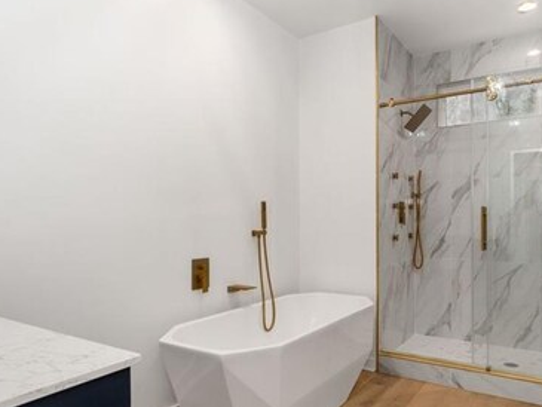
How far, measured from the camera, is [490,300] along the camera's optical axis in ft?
8.69

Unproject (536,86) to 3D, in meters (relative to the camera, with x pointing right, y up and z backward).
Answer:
(1.74, 0.76, -2.55)

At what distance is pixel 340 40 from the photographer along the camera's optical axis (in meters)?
3.10

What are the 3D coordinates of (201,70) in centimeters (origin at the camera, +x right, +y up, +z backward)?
(-40, 78, -244)

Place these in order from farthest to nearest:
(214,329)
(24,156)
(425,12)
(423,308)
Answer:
(423,308), (425,12), (214,329), (24,156)

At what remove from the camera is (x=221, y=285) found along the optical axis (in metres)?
2.54

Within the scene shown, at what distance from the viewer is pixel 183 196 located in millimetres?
2321

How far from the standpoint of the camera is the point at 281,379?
1.75m

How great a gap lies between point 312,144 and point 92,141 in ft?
5.66

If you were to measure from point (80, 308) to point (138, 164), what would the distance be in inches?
28.6

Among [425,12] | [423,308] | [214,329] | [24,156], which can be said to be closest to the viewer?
[24,156]

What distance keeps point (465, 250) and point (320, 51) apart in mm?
1970

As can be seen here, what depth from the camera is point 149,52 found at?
217 centimetres

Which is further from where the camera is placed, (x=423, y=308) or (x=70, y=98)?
(x=423, y=308)

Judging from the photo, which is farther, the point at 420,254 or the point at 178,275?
the point at 420,254

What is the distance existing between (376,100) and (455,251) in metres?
1.42

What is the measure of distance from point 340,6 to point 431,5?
625 millimetres

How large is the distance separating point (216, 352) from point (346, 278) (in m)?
1.56

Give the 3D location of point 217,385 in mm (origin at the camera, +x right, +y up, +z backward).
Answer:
(-212, -747, -1679)

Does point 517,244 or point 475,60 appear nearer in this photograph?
point 517,244

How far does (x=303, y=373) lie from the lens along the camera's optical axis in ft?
6.16

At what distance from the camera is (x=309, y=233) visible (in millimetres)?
3186

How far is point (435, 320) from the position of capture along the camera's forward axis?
131 inches
